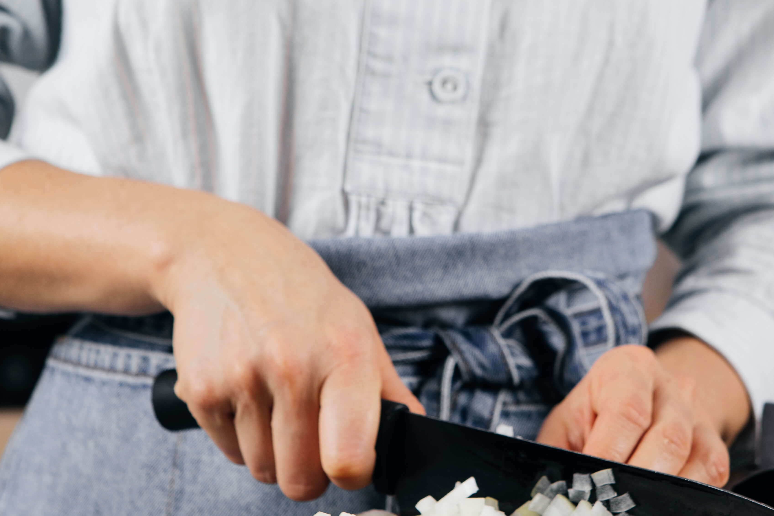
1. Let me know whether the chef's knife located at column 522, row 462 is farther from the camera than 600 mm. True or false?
true
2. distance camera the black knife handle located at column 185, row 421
989 mm
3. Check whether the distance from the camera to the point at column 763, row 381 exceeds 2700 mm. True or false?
false
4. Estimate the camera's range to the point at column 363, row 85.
1082 mm
